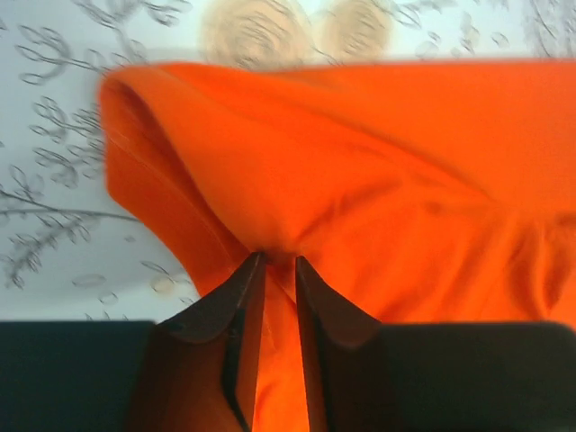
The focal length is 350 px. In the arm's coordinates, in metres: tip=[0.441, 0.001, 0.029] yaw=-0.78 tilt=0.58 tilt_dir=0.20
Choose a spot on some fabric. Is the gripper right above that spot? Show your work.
Fabric: at (420, 182)
Going straight down, the gripper lands at: (273, 256)
Error right in the picture ≈ 0.075 m
Error up in the picture ≈ 0.025 m
Picture right, in the arm's axes = (cos(yaw), sin(yaw)) = (cos(-0.78), sin(-0.78)) = (0.711, -0.703)
Picture up, in the arm's axes = (-sin(yaw), cos(yaw)) = (0.703, 0.711)
Move = error right × picture right + error up × picture up = 0.075 × (0.711, -0.703) + 0.025 × (0.703, 0.711) = (0.071, -0.035) m
Goal = tip + move = (0.441, 0.001) + (0.071, -0.035) = (0.512, -0.034) m
Length of the move = √(0.071² + (-0.035)²) = 0.079 m
Lined up (within 0.02 m)? 0.079 ≥ 0.02, so no
